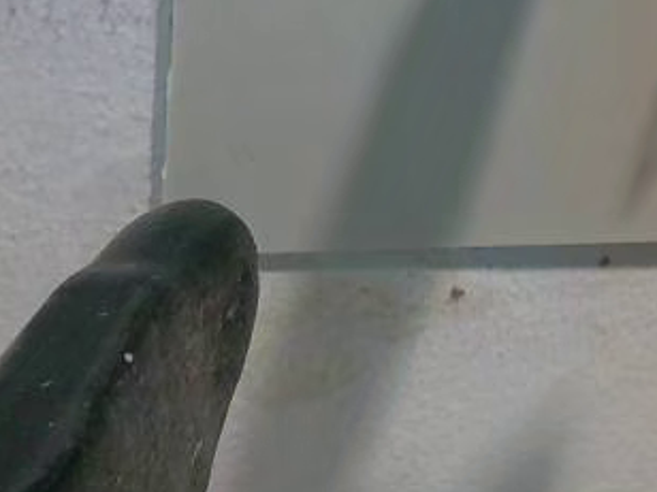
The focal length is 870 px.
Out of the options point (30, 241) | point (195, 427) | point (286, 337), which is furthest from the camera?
point (286, 337)

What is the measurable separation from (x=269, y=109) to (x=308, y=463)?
124 mm

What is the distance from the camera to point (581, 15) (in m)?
0.244

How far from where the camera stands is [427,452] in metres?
0.310

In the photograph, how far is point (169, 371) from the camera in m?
0.077

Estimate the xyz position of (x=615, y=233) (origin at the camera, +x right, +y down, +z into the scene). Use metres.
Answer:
(0.096, -0.004, 0.281)

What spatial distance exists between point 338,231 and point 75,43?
88 mm

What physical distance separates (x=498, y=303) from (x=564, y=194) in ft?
0.140

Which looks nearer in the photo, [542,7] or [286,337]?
[542,7]

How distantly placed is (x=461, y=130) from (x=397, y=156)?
20 millimetres

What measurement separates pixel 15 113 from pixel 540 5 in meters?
0.143

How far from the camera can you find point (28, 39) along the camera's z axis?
22.3 cm

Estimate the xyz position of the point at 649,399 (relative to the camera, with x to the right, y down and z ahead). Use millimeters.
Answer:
(121, 58, 321)

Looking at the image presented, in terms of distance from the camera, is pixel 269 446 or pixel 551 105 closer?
pixel 551 105

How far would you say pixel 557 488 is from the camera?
1.087 feet

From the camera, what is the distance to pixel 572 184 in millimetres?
270

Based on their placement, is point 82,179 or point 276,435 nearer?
point 82,179

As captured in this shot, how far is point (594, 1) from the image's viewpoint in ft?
0.796

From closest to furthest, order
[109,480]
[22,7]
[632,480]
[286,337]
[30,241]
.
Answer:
[109,480], [22,7], [30,241], [286,337], [632,480]

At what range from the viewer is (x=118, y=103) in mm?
234

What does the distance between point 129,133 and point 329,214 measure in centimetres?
6.0

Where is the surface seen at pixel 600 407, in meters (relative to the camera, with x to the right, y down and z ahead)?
(0.101, 0.060, 0.317)

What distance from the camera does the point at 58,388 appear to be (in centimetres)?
6.7
